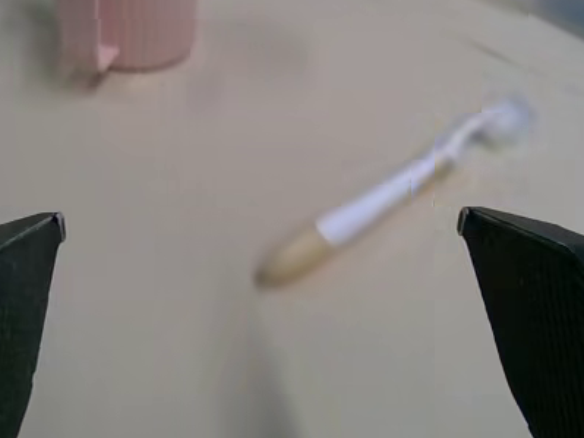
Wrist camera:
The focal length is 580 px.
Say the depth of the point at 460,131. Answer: Approximately 287 mm.
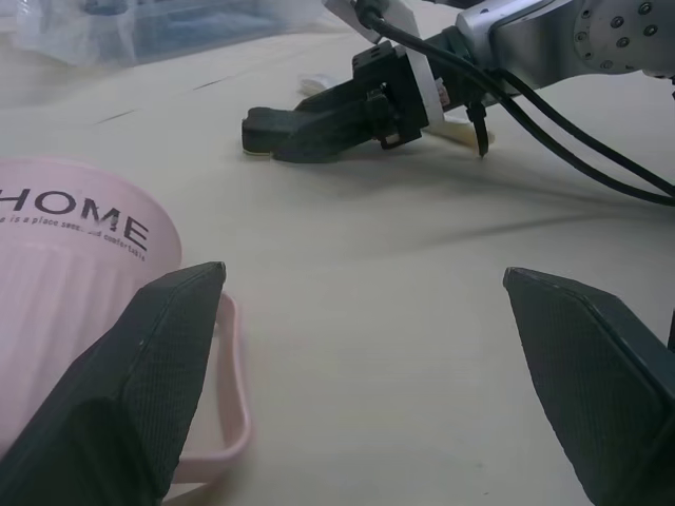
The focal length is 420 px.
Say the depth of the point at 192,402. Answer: Approximately 81 mm.
